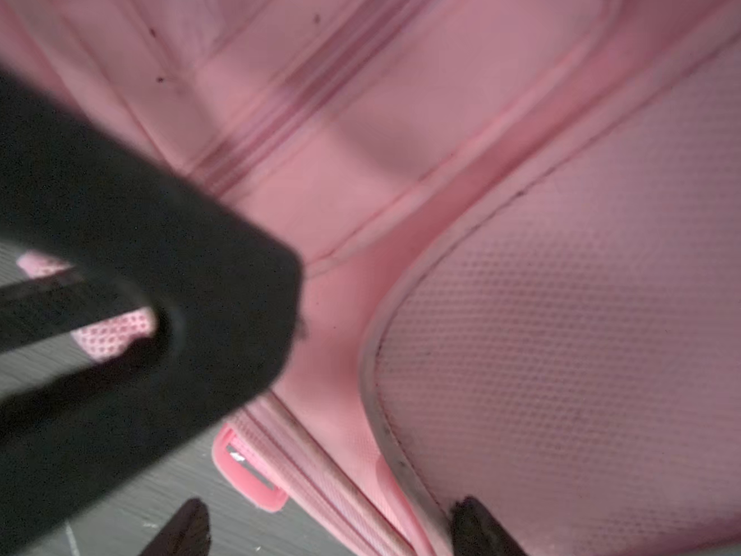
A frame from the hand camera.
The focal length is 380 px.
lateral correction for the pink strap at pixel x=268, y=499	left
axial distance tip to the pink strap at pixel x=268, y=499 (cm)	6.9
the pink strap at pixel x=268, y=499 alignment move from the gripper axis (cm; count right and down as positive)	[-4.4, 8.5]
